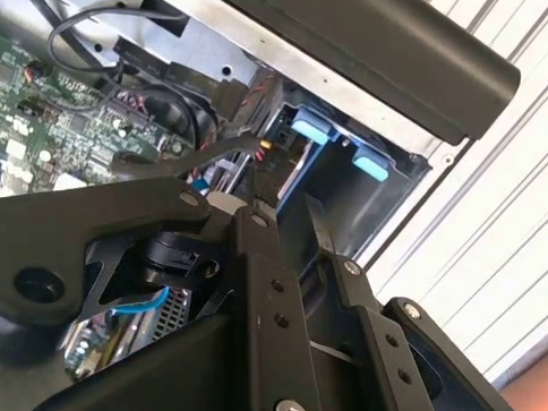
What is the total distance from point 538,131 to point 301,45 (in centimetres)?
27.5

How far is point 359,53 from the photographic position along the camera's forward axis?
0.554ft

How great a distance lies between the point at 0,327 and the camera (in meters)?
0.061

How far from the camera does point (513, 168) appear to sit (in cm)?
37.1

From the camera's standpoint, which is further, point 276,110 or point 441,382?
point 276,110

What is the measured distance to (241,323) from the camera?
81 millimetres

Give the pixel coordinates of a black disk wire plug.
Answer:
(266, 177)

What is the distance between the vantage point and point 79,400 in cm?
5.9

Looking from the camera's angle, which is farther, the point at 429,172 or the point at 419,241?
the point at 419,241

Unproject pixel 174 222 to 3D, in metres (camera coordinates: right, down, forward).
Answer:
(-0.023, 0.004, 0.102)

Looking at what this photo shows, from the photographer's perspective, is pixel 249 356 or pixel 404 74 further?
pixel 404 74

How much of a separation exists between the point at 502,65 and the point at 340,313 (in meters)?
0.130

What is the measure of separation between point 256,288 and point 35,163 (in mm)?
320

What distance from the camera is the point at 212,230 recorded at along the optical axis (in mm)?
113

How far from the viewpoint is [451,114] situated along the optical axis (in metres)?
0.178

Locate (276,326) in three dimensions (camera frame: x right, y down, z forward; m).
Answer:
(0.001, 0.022, 0.080)

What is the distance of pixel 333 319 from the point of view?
10.6cm
